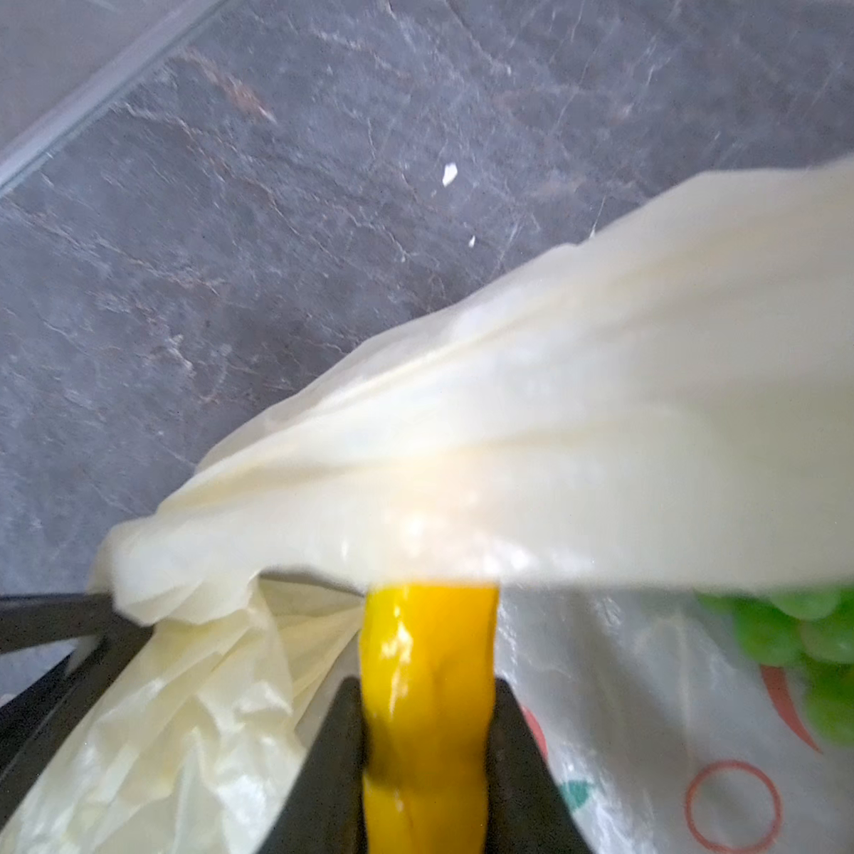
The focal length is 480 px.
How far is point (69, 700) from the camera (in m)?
0.14
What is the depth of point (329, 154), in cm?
23.4
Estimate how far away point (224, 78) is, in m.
0.25
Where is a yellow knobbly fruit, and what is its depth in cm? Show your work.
Pixel: (428, 683)
Edges: (365, 718), (489, 722)
Size in the image = √((489 − 365)² + (722 − 718)²) = 124 px
Real size ≈ 2.0 cm
Distance = focal length × real size ÷ size in the image = 480 × 2.0 ÷ 124 = 7.7 cm
